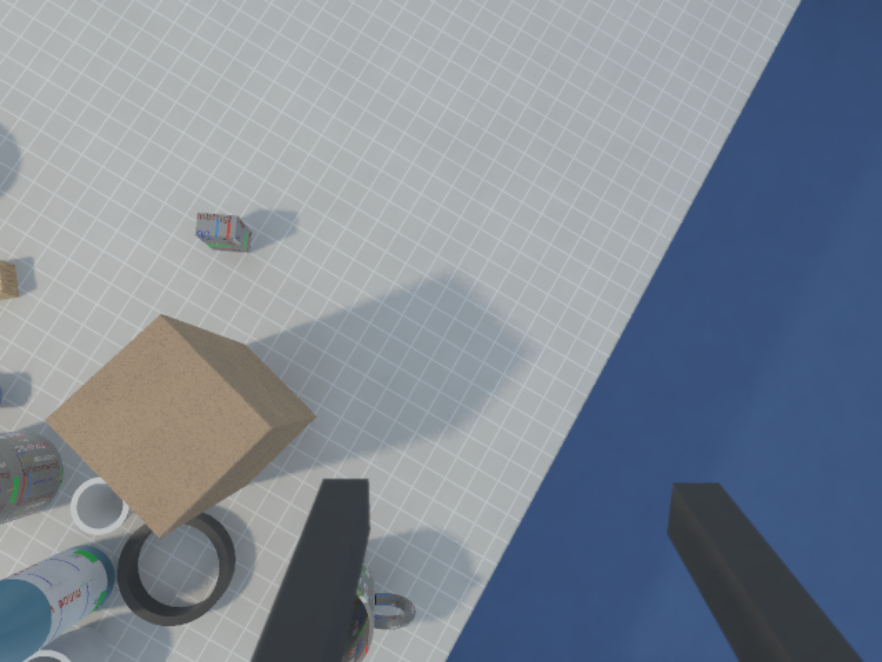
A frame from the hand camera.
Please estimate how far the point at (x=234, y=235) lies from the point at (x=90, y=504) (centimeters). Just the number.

25

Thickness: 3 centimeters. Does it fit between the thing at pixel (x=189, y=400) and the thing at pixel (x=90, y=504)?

Yep

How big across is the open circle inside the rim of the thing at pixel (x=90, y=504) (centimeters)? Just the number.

4

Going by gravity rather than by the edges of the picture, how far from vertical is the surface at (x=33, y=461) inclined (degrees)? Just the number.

0

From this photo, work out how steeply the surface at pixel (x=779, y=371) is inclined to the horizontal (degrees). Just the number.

0

